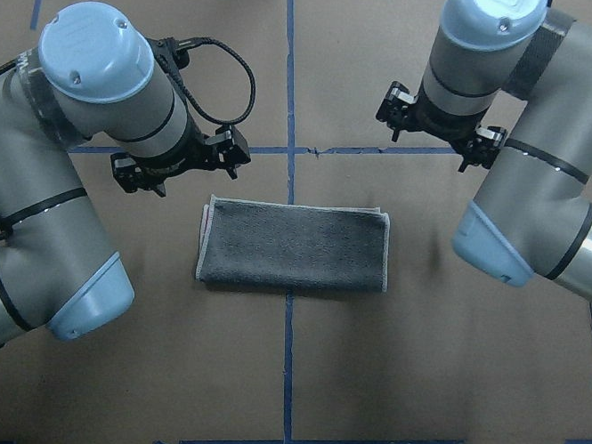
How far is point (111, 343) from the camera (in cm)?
79.5
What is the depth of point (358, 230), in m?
0.852
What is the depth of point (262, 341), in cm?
79.7
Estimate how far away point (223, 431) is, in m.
0.760
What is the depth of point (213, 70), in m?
0.940
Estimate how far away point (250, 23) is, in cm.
97.8
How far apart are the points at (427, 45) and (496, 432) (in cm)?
57.3
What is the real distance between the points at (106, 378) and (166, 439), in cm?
11.0
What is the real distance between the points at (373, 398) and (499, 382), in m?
0.161
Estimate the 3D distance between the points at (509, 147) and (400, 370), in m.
0.367
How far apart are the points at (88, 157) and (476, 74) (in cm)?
57.7
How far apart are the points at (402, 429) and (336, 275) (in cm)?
20.7
